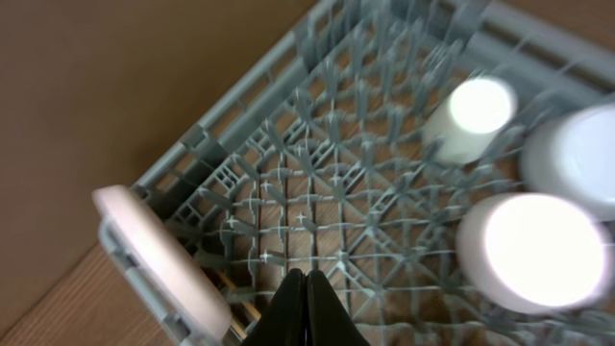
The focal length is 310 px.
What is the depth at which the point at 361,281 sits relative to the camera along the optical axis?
1.188 ft

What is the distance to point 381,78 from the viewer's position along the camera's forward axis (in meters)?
0.440

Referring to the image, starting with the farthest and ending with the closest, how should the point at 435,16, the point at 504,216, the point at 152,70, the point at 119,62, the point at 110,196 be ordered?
the point at 435,16 > the point at 152,70 > the point at 119,62 > the point at 504,216 > the point at 110,196

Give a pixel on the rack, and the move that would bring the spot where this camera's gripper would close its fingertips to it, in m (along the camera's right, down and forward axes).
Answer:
(336, 193), offset (0.041, -0.006, 0.305)

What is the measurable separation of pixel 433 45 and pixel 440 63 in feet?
0.104

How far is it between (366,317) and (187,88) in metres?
0.357

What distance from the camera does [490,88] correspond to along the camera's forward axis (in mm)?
300

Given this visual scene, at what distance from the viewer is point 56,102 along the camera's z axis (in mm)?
296

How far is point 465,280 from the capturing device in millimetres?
340

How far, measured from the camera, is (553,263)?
26.5cm

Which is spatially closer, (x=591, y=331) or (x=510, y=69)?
(x=591, y=331)

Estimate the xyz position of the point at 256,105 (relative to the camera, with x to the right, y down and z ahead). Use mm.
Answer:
(-63, -85, 400)

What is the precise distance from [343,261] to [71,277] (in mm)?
380

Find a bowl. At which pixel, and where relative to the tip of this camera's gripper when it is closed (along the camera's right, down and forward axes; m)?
(538, 251), offset (0.205, 0.035, 0.175)

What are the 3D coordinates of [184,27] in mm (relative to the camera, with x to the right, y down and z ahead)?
(-136, -162, 348)

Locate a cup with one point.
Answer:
(471, 119)

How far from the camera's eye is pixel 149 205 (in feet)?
1.215

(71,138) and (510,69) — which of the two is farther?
(510,69)

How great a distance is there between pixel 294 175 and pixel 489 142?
23.0 cm

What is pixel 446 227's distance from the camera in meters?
0.362
